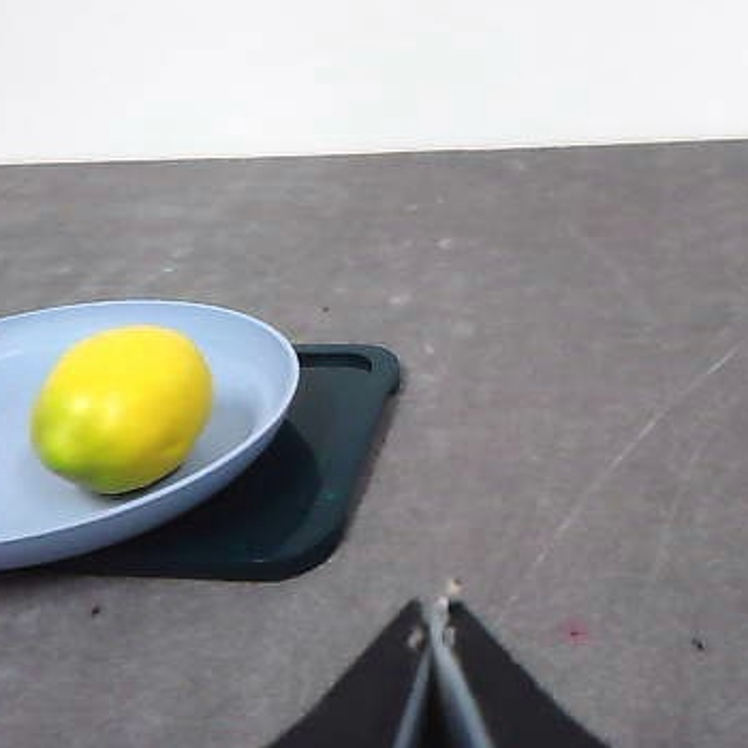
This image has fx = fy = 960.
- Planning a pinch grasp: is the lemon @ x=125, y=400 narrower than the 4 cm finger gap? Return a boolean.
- False
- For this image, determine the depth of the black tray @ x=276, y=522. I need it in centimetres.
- 35.2 cm.
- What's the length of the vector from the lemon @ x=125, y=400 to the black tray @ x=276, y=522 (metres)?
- 0.069 m.
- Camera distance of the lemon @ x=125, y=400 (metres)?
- 0.340 m.
